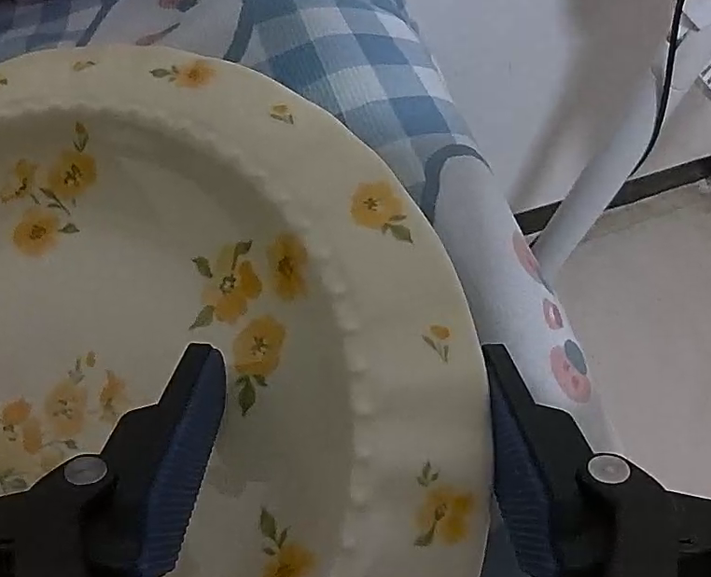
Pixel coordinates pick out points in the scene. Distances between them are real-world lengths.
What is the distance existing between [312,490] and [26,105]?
123 mm

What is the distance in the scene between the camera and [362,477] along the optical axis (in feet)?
0.324

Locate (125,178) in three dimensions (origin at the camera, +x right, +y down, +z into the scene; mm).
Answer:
(-60, -28, 140)

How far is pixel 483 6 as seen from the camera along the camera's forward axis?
0.456 metres

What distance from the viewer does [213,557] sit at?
0.109 m

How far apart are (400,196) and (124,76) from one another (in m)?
0.082

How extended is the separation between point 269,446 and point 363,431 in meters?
0.025

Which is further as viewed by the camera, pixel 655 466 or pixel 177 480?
pixel 655 466

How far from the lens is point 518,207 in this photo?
0.844 meters

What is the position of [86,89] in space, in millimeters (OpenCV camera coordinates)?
(-73, -52, 136)

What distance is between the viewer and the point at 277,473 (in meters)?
0.113

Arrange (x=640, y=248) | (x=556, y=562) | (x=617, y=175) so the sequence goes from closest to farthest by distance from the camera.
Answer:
(x=556, y=562), (x=617, y=175), (x=640, y=248)

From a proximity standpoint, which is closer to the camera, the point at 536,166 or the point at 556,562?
the point at 556,562

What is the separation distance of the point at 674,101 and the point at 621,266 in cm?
64.5

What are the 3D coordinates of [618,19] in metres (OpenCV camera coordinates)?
(0.282, -0.277, 0.515)

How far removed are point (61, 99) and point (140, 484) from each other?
0.107 m

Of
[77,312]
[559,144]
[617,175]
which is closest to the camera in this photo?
[77,312]

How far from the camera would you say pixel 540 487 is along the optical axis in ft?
0.268

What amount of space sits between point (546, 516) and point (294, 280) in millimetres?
70

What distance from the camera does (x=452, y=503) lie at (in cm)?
9.5

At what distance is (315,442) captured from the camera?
0.359 feet

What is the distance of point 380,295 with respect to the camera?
0.369ft

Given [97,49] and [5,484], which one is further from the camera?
[97,49]
